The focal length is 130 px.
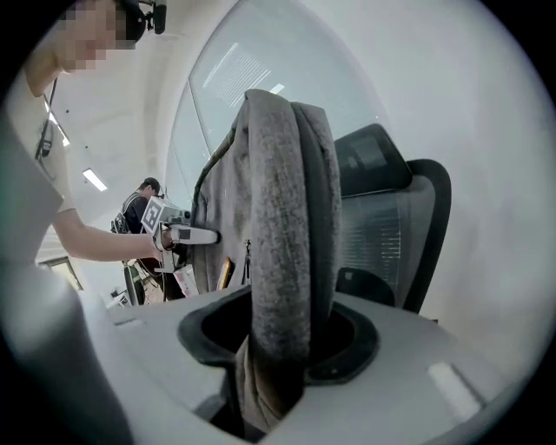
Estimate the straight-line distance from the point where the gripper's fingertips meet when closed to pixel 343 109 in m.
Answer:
0.566

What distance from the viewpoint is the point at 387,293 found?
0.243 meters

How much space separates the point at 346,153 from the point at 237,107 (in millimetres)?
715

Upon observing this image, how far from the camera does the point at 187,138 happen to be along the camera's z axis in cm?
113.9

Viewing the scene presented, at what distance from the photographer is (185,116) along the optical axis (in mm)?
1005

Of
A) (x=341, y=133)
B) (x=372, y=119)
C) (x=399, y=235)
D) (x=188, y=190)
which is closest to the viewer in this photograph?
(x=399, y=235)

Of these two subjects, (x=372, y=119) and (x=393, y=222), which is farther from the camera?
(x=372, y=119)

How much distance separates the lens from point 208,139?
0.898m

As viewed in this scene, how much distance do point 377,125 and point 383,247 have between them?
0.301 meters

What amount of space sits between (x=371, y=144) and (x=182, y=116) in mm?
1852

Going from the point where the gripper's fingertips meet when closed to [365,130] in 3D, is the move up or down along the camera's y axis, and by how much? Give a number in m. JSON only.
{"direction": "up", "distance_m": 0.285}

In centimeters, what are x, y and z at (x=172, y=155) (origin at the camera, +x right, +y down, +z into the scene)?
(-174.8, -112.1, 166.6)

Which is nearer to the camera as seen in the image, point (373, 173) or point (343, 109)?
point (373, 173)

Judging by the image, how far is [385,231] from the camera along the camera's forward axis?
27.6 cm

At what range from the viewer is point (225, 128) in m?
0.735

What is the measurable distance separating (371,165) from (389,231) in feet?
0.551

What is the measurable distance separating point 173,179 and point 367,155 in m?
2.971

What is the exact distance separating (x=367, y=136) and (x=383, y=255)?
29.4 centimetres

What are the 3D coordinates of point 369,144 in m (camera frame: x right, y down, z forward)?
(0.216, -0.186, 0.247)

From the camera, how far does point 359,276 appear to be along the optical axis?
0.983 ft

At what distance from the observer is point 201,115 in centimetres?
84.1

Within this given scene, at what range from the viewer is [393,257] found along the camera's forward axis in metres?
0.252

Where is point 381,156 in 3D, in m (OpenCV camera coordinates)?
(0.234, -0.153, 0.234)

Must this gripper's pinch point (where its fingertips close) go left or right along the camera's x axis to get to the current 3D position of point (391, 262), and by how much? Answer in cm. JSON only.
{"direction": "right", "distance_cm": 28.2}

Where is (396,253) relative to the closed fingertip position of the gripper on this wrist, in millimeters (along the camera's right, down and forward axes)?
(289, 19, 142)

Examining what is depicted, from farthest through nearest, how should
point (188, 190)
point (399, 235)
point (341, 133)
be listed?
1. point (188, 190)
2. point (341, 133)
3. point (399, 235)
